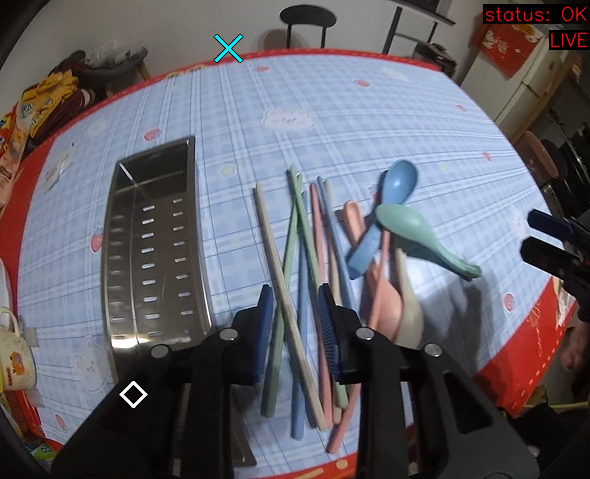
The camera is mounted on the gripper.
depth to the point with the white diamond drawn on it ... 0.044 meters.
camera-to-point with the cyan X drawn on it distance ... 0.807 meters.
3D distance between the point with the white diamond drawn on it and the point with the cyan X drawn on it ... 1.283 meters.
